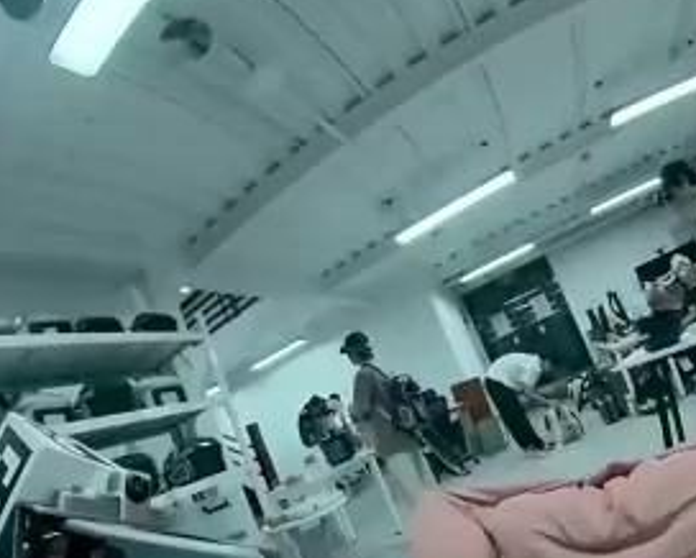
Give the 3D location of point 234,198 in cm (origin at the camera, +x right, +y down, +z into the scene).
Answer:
(-90.1, -66.7, 311.8)

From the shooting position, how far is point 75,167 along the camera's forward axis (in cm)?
212.7

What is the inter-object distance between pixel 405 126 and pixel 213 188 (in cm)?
152.7

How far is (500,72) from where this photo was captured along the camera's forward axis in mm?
2812

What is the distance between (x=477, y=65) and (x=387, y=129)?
793mm

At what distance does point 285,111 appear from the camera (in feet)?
8.367

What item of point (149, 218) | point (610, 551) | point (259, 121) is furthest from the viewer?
point (149, 218)

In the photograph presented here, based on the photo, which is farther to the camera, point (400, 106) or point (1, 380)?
point (400, 106)

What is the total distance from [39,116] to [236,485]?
2301 mm

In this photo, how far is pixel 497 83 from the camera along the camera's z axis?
9.534 feet

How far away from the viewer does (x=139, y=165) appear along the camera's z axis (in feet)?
7.822

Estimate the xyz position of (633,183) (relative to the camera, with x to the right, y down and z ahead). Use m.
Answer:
(3.908, -1.534, 4.846)

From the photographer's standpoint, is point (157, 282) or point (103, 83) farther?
point (157, 282)

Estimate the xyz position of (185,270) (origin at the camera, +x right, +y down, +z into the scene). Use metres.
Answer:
(-1.427, -0.121, 3.327)

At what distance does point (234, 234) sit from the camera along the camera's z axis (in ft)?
10.432

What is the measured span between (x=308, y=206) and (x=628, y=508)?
3.403 meters

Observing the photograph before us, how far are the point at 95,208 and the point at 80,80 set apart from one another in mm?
1035

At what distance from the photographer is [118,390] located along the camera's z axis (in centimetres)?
190.2

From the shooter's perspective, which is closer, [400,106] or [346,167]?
[400,106]

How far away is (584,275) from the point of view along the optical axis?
16.490ft

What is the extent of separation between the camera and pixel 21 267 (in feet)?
8.145

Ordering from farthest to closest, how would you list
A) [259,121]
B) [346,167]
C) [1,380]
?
[346,167], [259,121], [1,380]

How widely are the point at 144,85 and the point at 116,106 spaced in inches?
7.55
